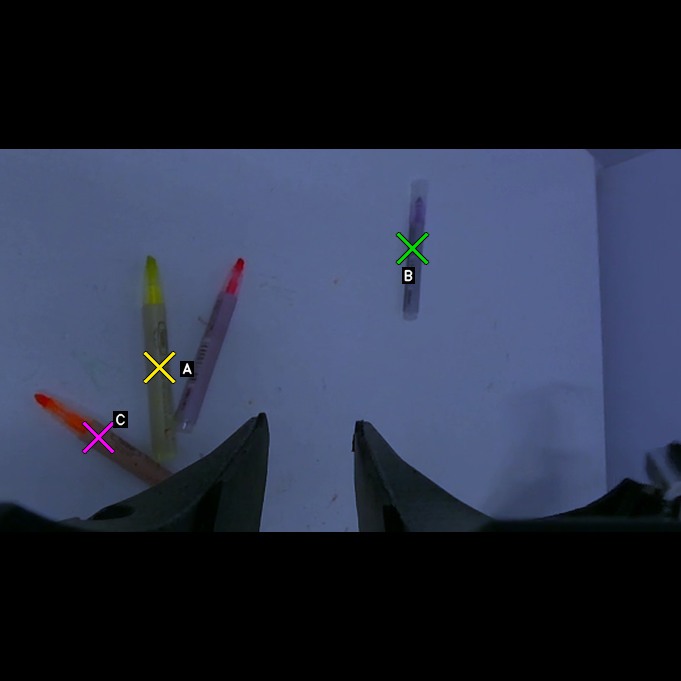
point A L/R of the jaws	Left.
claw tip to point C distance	12.6 cm.
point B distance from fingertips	27.5 cm.
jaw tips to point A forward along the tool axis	7.2 cm.
